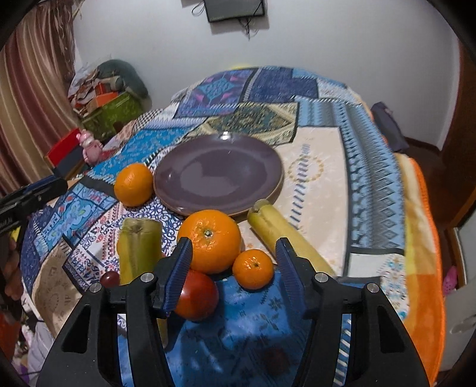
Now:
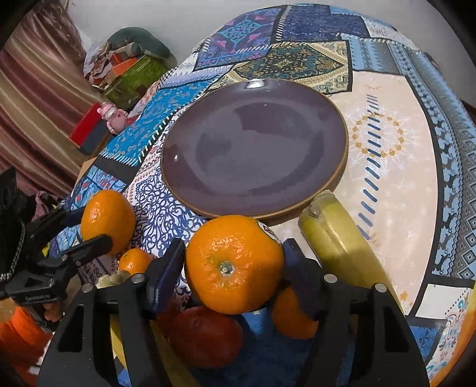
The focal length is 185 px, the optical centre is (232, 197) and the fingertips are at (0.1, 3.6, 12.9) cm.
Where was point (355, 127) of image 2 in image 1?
[290, 166]
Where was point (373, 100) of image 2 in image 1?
[307, 146]
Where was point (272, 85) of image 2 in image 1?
[235, 138]
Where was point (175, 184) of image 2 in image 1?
[165, 196]
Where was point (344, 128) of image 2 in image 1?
[282, 166]
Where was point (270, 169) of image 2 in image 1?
[230, 191]
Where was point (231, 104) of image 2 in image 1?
[206, 149]
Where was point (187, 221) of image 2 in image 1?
[173, 223]
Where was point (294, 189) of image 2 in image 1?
[243, 201]
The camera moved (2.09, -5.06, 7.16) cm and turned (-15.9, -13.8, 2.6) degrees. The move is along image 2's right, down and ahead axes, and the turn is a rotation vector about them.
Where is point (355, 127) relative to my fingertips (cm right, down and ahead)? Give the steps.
Same point in image 1: (290, 166)
Lens distortion: too large to triangulate
Estimated depth ≈ 14.0 cm
Right of the camera ≈ 12.0 cm
Down from the camera ≈ -6.8 cm
Offset = (right, down, depth) - fingertips = (12.0, -6.8, 14.0) - (0.1, 3.6, 12.9) = (11.9, -10.4, 1.1) cm
Between the fingers? no
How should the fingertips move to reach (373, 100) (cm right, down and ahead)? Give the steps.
Same point in image 1: (307, 146)
Lens distortion: too large to triangulate
Estimated depth ≈ 13.8 cm
Right of the camera ≈ 15.8 cm
Down from the camera ≈ -10.9 cm
Offset = (right, down, depth) - fingertips = (15.8, -10.9, 13.8) - (0.1, 3.6, 12.9) = (15.7, -14.5, 0.9) cm
Between the fingers? no
